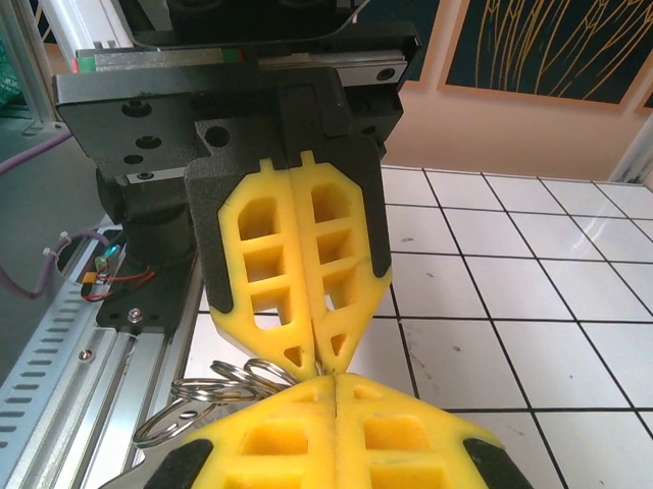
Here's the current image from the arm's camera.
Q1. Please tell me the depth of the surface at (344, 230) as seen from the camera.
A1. 4.4 inches

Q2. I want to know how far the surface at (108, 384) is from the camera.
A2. 12.7 inches

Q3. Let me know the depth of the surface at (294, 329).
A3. 4.2 inches

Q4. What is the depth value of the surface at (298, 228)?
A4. 4.2 inches

